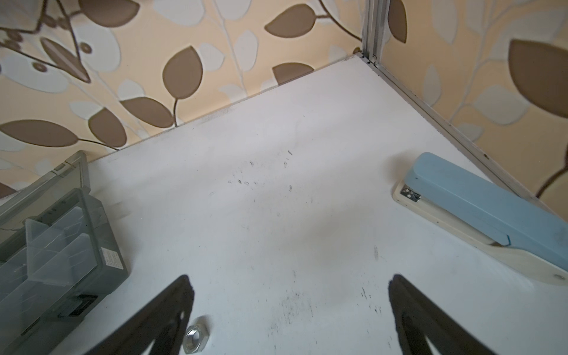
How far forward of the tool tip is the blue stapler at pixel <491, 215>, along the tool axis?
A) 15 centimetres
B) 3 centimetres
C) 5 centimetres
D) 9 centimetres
D) 9 centimetres

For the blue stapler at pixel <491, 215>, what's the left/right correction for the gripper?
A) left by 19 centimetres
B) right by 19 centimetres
B) right by 19 centimetres

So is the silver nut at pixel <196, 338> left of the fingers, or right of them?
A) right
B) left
B) left

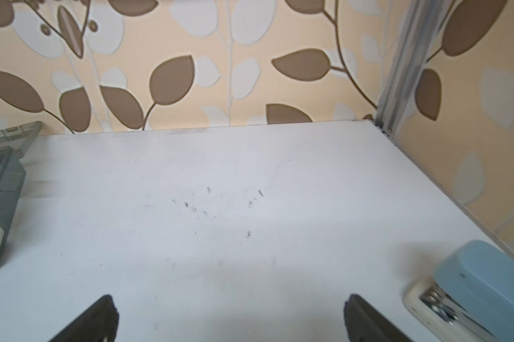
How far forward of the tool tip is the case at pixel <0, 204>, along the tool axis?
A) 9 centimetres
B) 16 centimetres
B) 16 centimetres

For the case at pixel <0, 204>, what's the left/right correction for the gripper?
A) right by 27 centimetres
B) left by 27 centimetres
B) left by 27 centimetres

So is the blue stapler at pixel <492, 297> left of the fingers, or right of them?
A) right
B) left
A) right

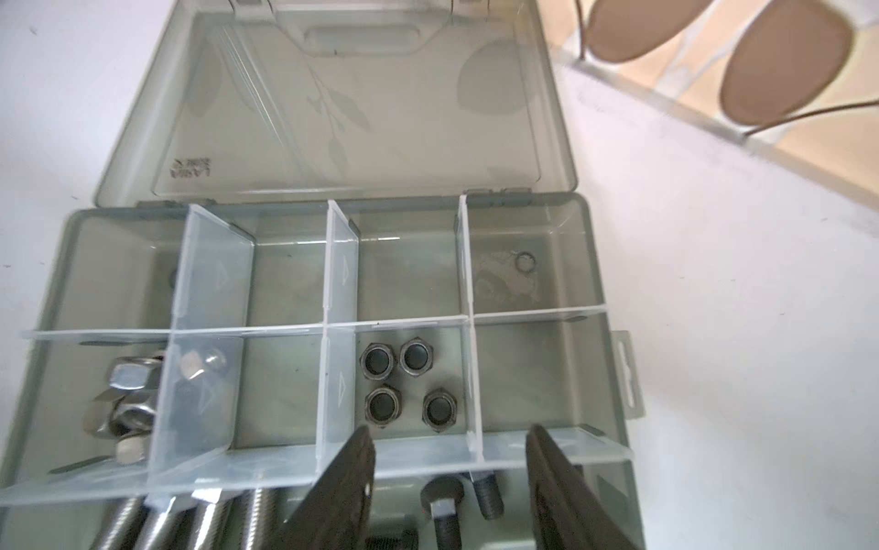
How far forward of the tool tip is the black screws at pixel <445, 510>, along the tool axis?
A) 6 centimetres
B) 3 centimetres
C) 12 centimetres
B) 3 centimetres

